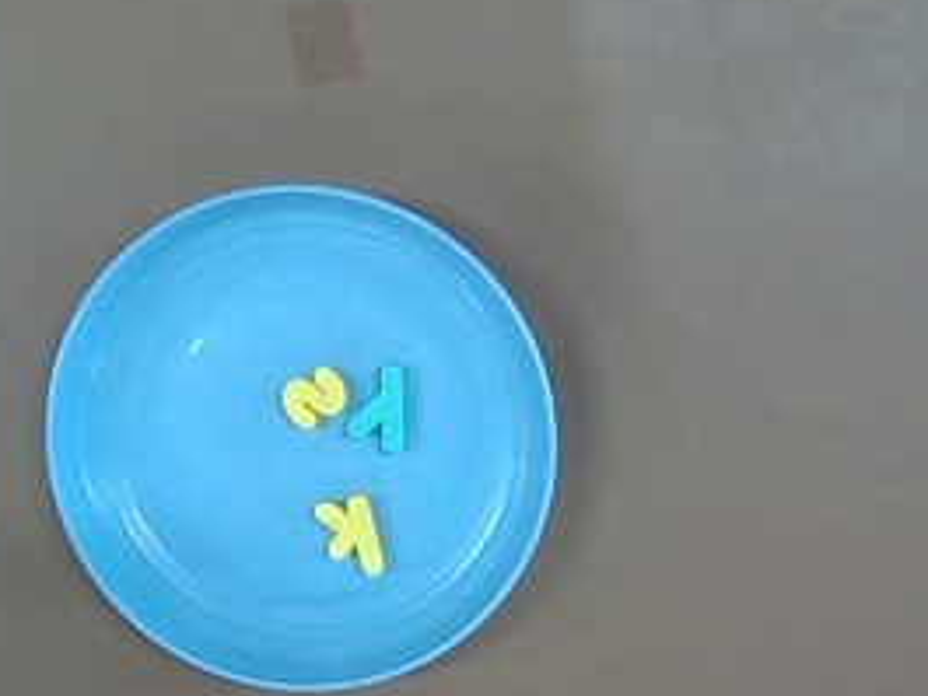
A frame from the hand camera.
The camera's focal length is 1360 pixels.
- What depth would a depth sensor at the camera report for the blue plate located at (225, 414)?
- 54.3 cm
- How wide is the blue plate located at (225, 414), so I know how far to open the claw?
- 19.7 cm
